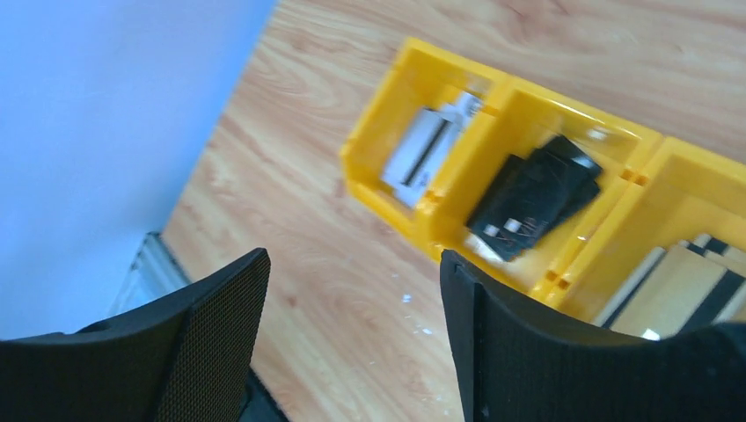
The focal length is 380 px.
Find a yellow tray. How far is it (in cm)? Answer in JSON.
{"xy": [672, 197], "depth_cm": 29.8}
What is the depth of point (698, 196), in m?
0.290
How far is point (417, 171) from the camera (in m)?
0.425
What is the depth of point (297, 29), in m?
0.600
